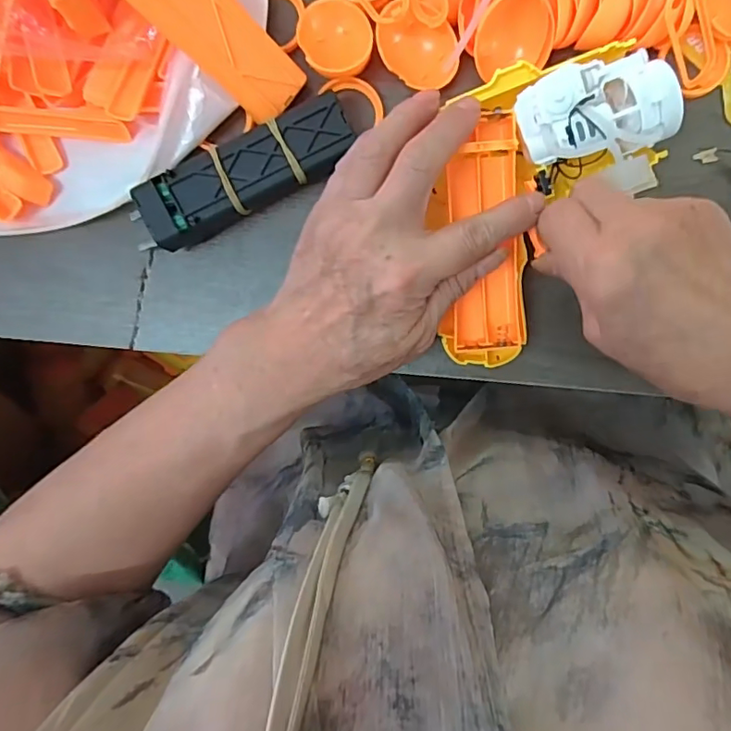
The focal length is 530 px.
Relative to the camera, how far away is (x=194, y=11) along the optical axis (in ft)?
0.763

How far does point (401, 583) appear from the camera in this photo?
0.601ft

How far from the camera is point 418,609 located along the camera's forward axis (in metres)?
0.174

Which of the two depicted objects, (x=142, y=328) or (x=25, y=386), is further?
(x=25, y=386)

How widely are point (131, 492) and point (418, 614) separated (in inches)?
5.82

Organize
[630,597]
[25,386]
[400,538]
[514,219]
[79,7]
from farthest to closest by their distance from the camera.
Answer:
[25,386] → [79,7] → [514,219] → [400,538] → [630,597]

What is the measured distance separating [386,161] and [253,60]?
0.088 meters

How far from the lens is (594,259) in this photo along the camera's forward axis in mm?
190

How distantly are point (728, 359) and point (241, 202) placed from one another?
226 millimetres

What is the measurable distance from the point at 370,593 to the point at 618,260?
147 mm

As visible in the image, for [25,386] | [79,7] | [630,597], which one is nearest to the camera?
[630,597]

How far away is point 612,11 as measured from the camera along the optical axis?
0.229 meters

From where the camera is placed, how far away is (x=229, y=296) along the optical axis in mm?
291

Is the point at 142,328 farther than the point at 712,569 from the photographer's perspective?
Yes

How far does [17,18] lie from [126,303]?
134mm

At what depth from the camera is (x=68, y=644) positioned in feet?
0.756

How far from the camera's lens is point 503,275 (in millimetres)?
262

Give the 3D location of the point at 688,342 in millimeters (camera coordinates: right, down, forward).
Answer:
(122, -8, 186)

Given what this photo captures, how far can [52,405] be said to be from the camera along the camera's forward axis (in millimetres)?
744

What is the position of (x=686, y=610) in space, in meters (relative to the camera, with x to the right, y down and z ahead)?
(0.104, 0.079, 0.163)

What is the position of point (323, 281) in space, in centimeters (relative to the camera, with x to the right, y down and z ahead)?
(-1.7, -3.7, 23.4)

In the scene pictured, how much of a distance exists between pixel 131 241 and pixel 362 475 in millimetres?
168

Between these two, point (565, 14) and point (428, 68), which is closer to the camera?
point (565, 14)
